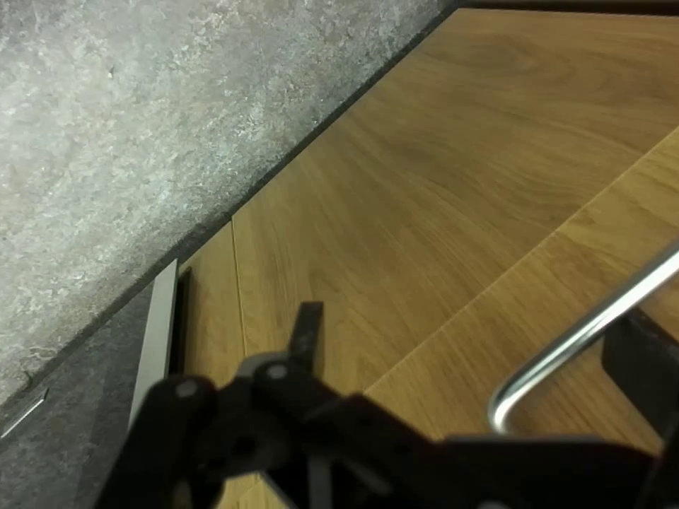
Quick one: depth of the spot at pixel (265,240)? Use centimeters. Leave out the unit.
63.8

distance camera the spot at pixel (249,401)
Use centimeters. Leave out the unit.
11.4

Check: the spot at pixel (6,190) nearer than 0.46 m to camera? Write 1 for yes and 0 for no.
0

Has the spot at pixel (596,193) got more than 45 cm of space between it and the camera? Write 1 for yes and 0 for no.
0

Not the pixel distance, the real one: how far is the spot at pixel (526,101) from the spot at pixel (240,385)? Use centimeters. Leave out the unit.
41.3

